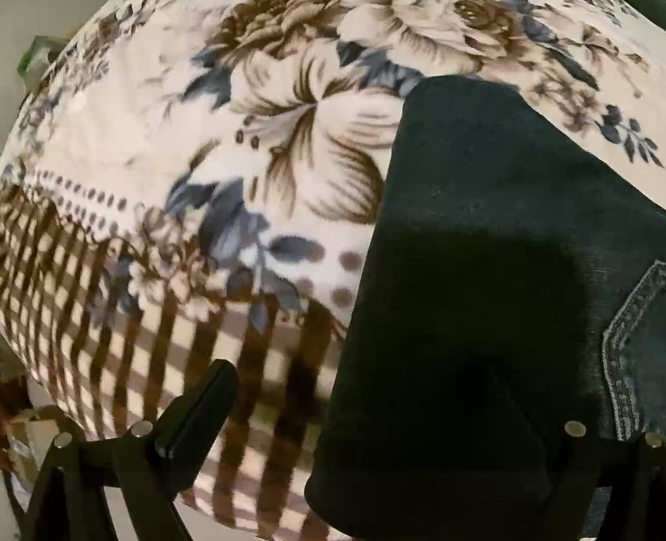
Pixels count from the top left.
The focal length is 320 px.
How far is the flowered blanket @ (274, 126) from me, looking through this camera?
About 208 millimetres
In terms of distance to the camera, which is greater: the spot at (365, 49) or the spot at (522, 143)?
The spot at (365, 49)
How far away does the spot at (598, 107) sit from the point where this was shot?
About 167 millimetres
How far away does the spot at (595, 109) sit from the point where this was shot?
About 167 millimetres
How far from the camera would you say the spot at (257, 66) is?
About 229 millimetres
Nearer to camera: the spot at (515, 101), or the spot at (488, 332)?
The spot at (488, 332)
